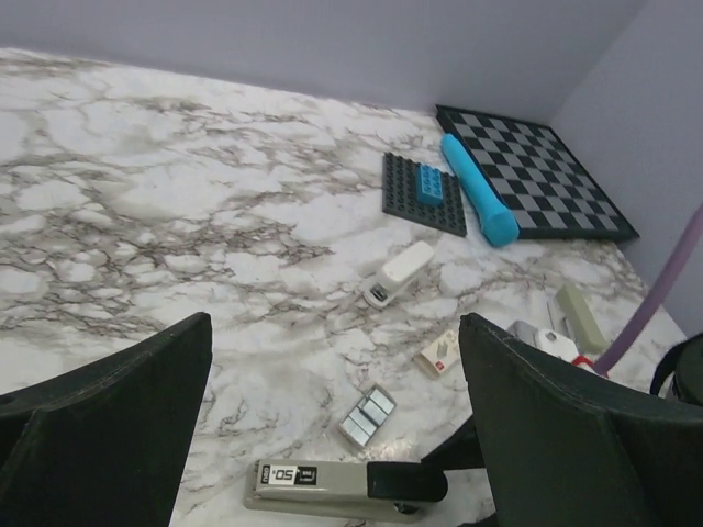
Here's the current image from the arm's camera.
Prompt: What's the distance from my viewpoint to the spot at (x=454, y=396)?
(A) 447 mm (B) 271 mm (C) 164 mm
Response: A

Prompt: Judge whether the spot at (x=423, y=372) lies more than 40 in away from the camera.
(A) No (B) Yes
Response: A

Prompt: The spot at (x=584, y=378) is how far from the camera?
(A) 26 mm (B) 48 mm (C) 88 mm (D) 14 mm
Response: C

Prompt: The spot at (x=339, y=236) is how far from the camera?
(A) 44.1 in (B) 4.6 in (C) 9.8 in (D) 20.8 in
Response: D

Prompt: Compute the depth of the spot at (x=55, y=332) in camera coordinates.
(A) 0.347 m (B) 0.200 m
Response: A

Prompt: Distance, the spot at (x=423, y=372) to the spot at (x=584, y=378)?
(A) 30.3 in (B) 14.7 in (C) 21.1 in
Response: B

